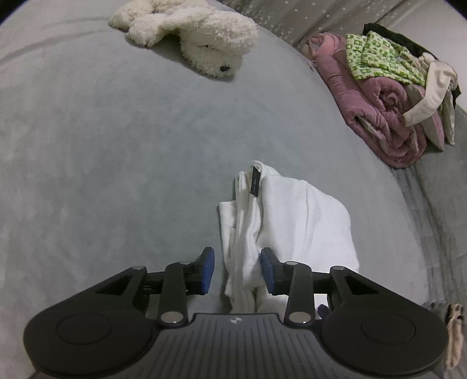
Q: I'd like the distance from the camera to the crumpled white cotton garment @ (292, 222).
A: 7.0 inches or so.
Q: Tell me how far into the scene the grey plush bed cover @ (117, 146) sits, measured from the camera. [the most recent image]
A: Depth: 6.6 inches.
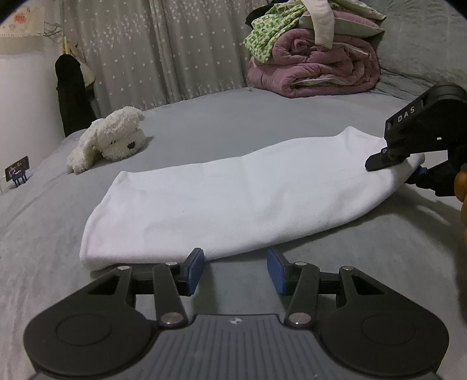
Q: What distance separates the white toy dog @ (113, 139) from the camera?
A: About 17.1 inches.
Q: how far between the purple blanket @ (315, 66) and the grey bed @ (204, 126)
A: They're about 21.9 inches apart.
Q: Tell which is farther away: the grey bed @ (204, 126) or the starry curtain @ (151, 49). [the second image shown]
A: My answer is the starry curtain.
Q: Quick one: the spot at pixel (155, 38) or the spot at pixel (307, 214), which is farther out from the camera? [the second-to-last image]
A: Farther: the spot at pixel (155, 38)
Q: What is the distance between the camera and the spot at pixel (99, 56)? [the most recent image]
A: The depth is 66.5 inches.
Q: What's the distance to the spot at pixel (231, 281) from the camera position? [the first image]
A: I'd estimate 6.1 inches.
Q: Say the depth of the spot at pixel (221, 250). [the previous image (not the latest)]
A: 7.3 inches, roughly.
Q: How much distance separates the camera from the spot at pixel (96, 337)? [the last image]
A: Roughly 1.7 inches.
